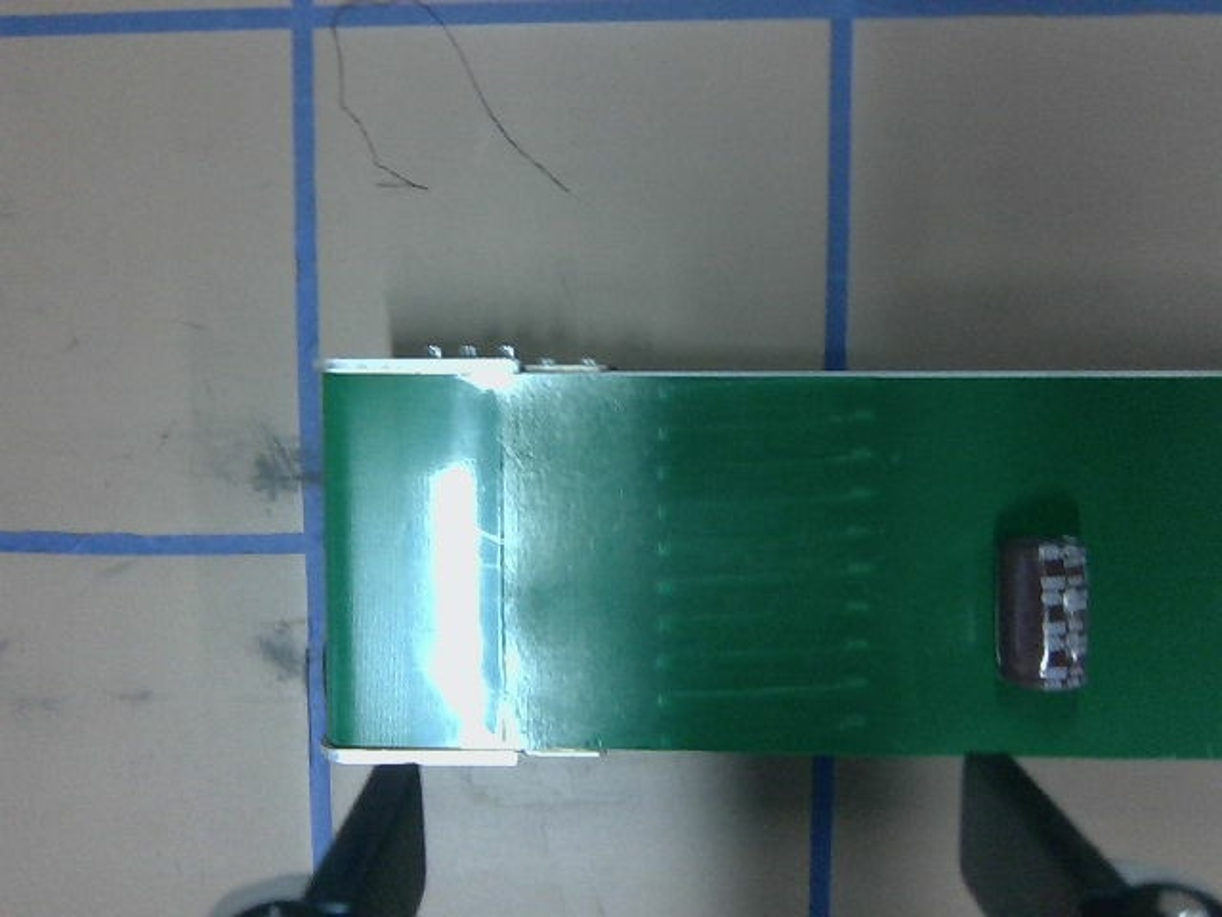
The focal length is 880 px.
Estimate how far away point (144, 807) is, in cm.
43.4
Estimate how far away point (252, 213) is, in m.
0.409
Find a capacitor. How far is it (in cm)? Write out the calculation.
Location: (1041, 572)
Endpoints: (1042, 539), (1042, 690)
Apparent span = 690 - 539 = 151 px
Physical span ~ 5.7 cm
Depth = focal length * physical span / apparent span = 880 * 5.7 / 151 = 33.2 cm
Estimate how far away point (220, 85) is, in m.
0.405
